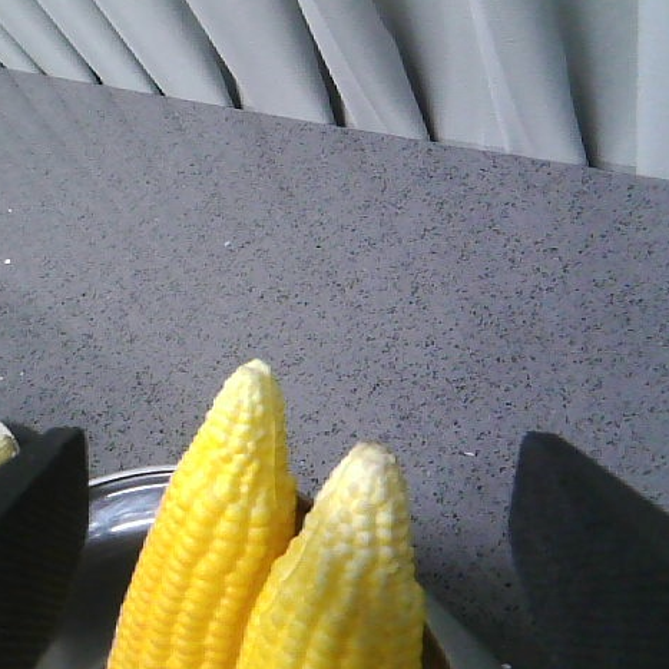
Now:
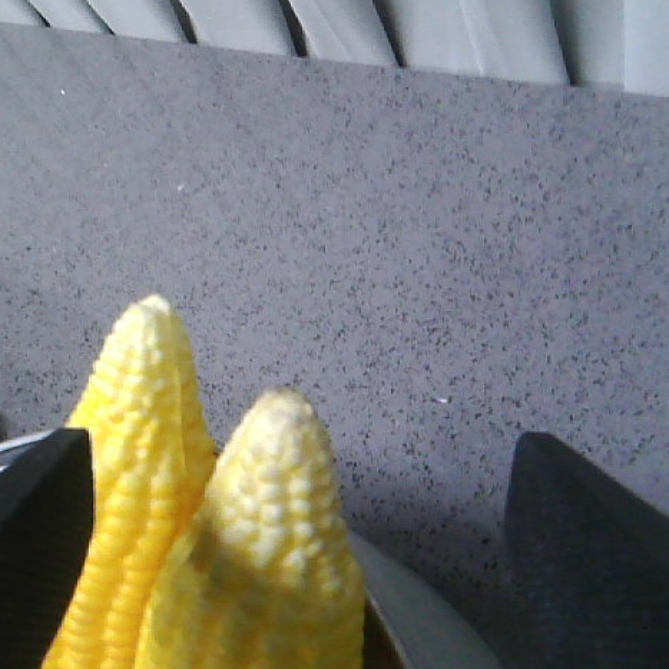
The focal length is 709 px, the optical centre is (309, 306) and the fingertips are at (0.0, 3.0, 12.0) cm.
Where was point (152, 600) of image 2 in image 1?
[258, 608]
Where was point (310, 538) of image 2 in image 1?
[390, 559]
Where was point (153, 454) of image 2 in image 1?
[253, 490]
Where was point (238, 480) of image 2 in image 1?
[337, 511]
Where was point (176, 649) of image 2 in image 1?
[282, 645]
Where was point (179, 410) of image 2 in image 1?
[274, 454]
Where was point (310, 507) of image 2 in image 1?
[391, 535]
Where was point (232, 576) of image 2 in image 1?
[332, 586]
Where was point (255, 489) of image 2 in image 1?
[351, 518]
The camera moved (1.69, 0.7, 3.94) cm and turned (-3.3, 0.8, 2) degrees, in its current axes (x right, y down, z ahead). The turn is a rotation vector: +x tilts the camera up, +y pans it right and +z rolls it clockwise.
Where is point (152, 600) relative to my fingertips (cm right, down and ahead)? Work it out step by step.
Match in image 1: (258, 608)
Lens distortion: small
Without the rotation = (258, 608) rotated by (3.3, -0.8, -2) degrees = (259, 563)
Disparity in x = 259 − 152 = 107 px
Pixels from centre = 259 − 309 = -50 px
Depth = (focal length × move right − pixels from centre × move ahead) ÷ disparity = (709 × 1.69 − (-50) × 3.94) ÷ 107 = (1198.21 − (-197)) ÷ 107 = 1395.21 ÷ 107 = 13.0 cm
Right of the camera = (x − centre x) × depth ÷ focal length = (152 − 309) × 13.0 ÷ 709 = -2.9 cm
Down from the camera = (y − centre y) × depth ÷ focal length = (600 − 306) × 13.0 ÷ 709 = 5.4 cm
Offset = (right, down, depth) − fingertips = (-2.9, 5.4, 13.0) − (0.0, 3.0, 12.0) = (-2.9, 2.4, 1.0) cm
Between the fingers? no
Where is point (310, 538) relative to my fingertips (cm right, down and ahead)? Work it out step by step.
Match in image 1: (390, 559)
Lens distortion: small
Without the rotation = (390, 559) rotated by (3.3, -0.8, -2) degrees = (386, 511)
Disparity in x = 386 − 310 = 76 px
Pixels from centre = 386 − 309 = 77 px
Depth = (focal length × move right − pixels from centre × move ahead) ÷ disparity = (709 × 1.69 − 77 × 3.94) ÷ 76 = (1198.21 − 303.38) ÷ 76 = 894.83 ÷ 76 = 11.8 cm
Right of the camera = (x − centre x) × depth ÷ focal length = (310 − 309) × 11.8 ÷ 709 = 0.0 cm
Down from the camera = (y − centre y) × depth ÷ focal length = (538 − 306) × 11.8 ÷ 709 = 3.9 cm
Offset = (right, down, depth) − fingertips = (0.0, 3.9, 11.8) − (0.0, 3.0, 12.0) = (0.0, 0.9, -0.2) cm
Between the fingers? yes
